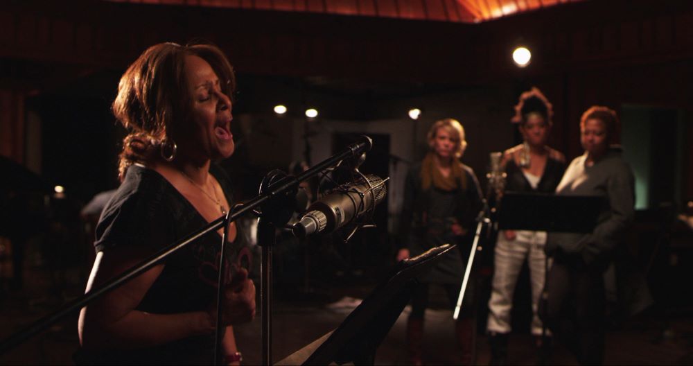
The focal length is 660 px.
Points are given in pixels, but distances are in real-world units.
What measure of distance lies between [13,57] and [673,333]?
613cm

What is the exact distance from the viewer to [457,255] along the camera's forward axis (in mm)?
4434

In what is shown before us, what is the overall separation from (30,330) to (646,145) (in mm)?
9912

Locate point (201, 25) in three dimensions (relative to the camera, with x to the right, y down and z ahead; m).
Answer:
(-1.29, -1.40, 5.88)

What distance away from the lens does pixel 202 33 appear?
19.3 ft

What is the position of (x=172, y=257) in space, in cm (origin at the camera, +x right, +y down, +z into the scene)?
(-40, 17, 150)

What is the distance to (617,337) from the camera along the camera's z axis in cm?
570

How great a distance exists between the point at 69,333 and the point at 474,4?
4728 millimetres

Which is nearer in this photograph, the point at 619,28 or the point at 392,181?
the point at 619,28

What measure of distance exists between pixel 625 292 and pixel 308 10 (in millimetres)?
3551

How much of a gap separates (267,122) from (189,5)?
162 cm

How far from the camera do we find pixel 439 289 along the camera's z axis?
26.5ft

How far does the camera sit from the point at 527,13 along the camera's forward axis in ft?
18.9

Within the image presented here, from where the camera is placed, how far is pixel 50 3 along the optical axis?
5.54 metres

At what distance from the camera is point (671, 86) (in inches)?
309

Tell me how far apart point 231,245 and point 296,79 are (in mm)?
5511

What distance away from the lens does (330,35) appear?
6059 mm

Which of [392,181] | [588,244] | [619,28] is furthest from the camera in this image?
[392,181]

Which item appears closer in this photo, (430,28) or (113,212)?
(113,212)

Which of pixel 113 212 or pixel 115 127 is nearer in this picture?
pixel 113 212

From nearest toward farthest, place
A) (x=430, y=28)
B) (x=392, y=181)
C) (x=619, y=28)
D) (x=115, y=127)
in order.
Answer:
1. (x=619, y=28)
2. (x=430, y=28)
3. (x=392, y=181)
4. (x=115, y=127)

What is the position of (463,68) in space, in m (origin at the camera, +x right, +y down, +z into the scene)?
(1.12, -1.10, 6.32)

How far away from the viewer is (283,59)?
237 inches
